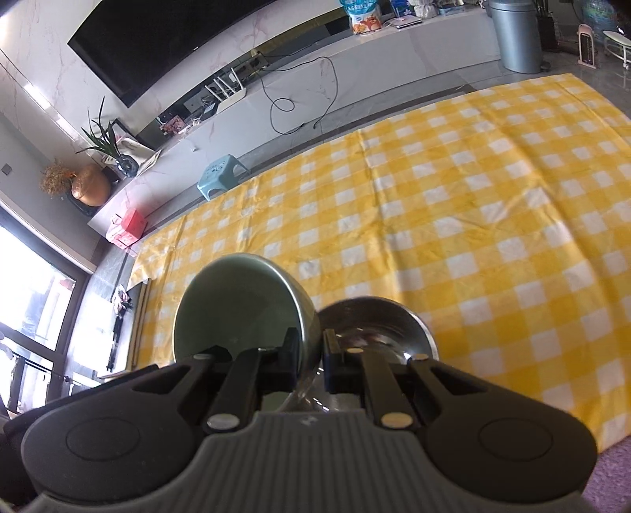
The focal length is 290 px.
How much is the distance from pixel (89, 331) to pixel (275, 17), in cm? 236.3 centimeters
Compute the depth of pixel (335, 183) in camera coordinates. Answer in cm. 46.1 centimeters
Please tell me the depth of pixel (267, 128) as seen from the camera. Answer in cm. 147.5 centimeters
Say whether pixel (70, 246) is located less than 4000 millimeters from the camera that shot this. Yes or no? yes
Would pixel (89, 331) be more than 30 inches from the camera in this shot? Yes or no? yes
